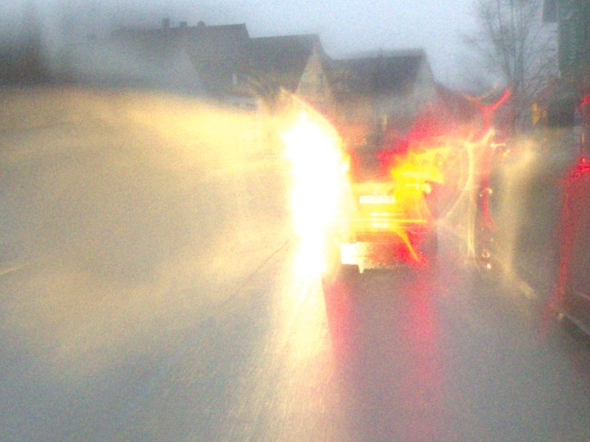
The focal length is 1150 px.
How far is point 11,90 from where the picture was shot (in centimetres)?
4808

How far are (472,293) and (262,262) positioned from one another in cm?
428

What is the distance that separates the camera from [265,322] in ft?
34.7

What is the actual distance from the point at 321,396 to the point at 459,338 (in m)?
2.55

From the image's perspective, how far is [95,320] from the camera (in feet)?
35.5

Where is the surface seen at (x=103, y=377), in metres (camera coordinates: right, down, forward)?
(-1.32, 1.02, 8.11)

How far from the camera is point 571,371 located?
8126 millimetres

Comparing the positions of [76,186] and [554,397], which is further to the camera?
[76,186]

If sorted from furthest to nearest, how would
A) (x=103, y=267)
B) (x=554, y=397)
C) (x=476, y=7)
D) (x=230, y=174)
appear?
(x=230, y=174) > (x=476, y=7) > (x=103, y=267) > (x=554, y=397)

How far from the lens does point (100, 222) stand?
73.0 feet

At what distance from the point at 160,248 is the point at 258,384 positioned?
1037 cm

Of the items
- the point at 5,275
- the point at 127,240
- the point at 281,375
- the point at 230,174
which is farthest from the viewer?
the point at 230,174

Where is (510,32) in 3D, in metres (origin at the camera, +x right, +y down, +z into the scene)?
(4.58, -3.80, 23.98)

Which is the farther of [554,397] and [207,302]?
[207,302]

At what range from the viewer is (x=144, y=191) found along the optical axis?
27676mm

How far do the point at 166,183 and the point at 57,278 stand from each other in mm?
16106

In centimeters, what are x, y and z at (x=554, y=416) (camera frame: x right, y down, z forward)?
(155, 111, 679)

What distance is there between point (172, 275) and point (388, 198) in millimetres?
3473

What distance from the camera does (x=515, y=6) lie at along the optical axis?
24459mm

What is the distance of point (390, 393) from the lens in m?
7.41

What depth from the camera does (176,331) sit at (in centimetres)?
1016

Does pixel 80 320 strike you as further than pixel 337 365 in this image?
Yes

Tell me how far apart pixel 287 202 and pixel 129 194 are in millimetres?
10309
